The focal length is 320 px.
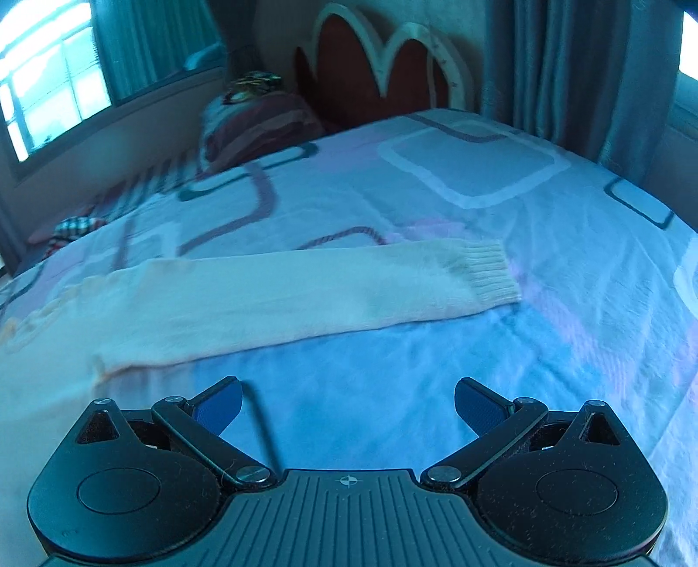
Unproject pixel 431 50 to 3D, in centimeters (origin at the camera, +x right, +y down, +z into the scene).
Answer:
(21.2, -64.1, 62.8)

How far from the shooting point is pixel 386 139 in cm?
50.0

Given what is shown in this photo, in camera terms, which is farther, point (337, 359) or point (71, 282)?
point (71, 282)

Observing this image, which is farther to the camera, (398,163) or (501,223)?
(398,163)

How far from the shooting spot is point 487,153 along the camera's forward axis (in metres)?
0.417

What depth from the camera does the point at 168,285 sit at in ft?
1.013

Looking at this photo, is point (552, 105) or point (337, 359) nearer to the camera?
point (337, 359)

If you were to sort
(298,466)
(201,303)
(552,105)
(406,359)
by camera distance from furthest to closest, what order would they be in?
1. (552,105)
2. (201,303)
3. (406,359)
4. (298,466)

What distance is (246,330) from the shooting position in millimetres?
251

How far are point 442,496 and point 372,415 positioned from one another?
14.4cm

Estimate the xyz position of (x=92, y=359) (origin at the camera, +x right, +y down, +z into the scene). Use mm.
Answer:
(-249, 57, 242)

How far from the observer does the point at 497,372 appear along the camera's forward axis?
0.642ft

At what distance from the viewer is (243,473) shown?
0.191 feet

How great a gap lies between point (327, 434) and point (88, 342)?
0.272 metres

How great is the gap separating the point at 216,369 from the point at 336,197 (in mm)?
248

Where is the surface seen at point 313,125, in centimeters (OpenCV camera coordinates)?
(-14.8, -73.9, 122.5)

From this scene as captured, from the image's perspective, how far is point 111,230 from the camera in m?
0.443

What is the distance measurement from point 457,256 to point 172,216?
398mm

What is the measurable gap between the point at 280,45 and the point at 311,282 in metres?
1.911

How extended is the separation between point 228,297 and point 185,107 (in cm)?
184.8

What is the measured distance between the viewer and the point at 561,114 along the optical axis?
39.3 cm

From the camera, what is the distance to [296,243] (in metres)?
0.324

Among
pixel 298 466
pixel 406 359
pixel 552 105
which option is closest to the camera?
pixel 298 466
